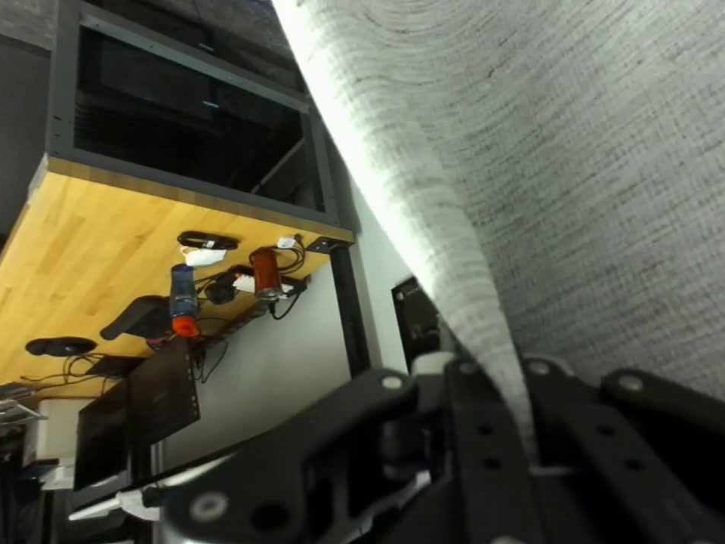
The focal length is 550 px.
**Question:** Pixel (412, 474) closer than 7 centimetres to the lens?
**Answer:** No

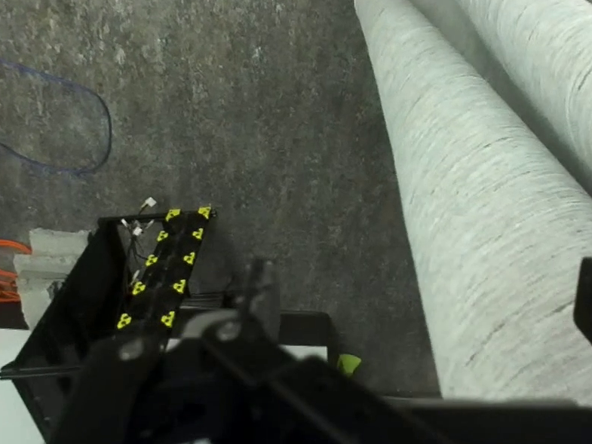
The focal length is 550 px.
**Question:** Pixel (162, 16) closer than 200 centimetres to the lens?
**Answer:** Yes

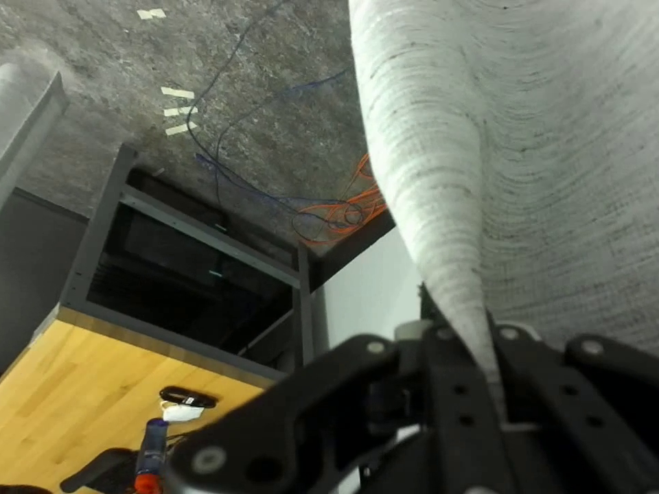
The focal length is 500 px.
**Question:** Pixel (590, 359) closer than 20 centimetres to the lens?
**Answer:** Yes

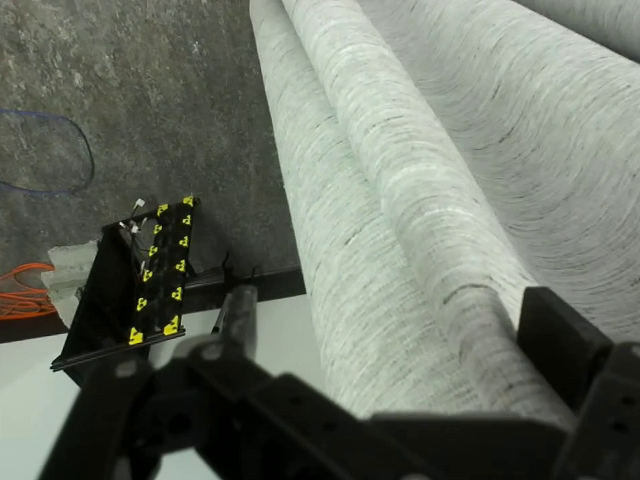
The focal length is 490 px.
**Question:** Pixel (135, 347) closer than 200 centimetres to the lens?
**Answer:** Yes

